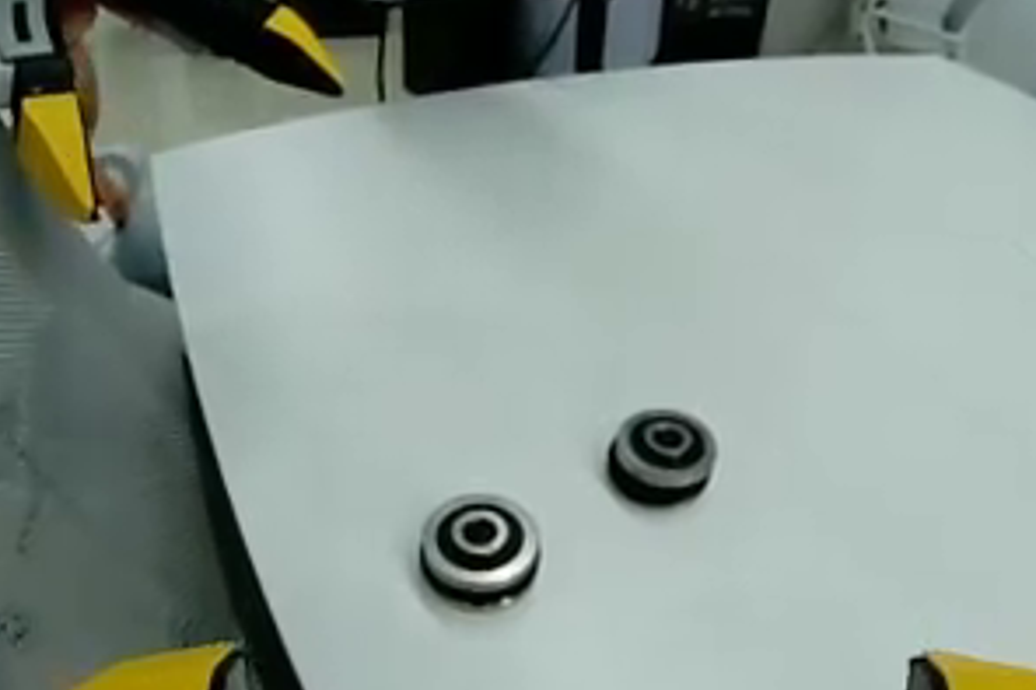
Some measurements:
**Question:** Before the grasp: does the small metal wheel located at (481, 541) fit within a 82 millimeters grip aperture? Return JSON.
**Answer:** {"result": true}

